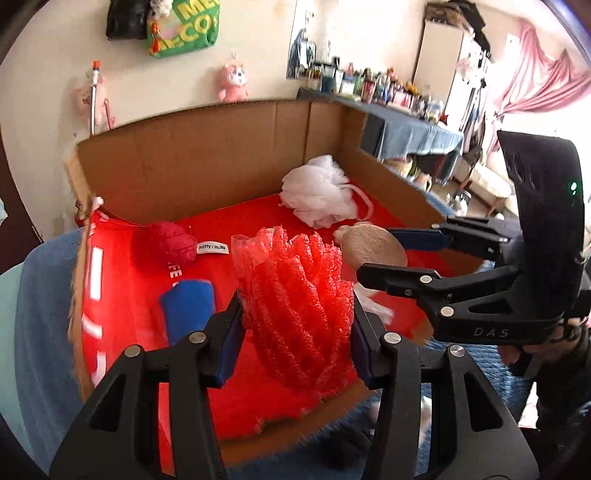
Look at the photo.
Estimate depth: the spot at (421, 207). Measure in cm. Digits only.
23.9
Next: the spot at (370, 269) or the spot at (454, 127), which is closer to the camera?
spot at (370, 269)
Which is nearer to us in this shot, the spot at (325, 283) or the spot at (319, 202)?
spot at (325, 283)
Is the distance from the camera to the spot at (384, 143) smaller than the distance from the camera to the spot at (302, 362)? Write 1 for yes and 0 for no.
0
